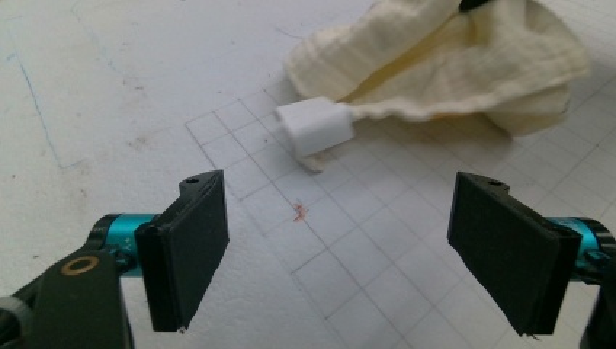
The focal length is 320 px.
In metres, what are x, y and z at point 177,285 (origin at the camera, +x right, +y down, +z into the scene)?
(-0.029, 0.024, 0.069)

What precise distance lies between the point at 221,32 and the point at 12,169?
0.582ft

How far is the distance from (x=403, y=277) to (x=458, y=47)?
134mm

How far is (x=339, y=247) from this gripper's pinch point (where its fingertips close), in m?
0.046

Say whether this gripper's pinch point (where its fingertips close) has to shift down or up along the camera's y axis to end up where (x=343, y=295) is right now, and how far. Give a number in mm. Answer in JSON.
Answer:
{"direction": "down", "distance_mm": 45}

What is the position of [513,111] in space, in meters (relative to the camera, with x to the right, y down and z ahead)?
(0.115, -0.035, 0.175)

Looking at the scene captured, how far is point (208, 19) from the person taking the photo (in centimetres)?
28.4

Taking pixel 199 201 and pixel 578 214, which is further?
pixel 578 214

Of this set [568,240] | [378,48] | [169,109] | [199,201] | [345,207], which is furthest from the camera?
[169,109]

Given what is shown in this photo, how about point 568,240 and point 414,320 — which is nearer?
point 568,240

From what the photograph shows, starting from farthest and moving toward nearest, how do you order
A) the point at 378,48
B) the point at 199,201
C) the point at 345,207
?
the point at 378,48
the point at 345,207
the point at 199,201

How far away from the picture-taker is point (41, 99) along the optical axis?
21.1 centimetres

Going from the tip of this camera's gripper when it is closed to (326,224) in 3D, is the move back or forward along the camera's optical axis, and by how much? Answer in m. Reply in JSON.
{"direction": "forward", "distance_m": 0.044}

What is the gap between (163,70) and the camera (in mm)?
234

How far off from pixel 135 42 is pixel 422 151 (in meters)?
0.241

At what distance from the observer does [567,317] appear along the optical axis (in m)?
0.133

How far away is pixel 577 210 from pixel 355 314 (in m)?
0.135

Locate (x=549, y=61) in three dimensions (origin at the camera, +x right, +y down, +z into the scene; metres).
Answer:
(0.126, -0.059, 0.164)

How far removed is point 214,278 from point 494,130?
0.622ft

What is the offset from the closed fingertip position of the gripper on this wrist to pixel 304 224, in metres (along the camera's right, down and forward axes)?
(-0.012, 0.017, 0.043)

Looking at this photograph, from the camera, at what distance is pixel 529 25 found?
6.96 inches

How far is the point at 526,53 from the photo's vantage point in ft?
0.544

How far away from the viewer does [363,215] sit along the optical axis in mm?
161

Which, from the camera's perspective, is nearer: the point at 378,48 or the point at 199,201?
the point at 199,201

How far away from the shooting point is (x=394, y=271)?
144mm

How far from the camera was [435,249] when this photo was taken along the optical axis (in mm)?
151

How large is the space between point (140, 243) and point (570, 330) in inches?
6.51
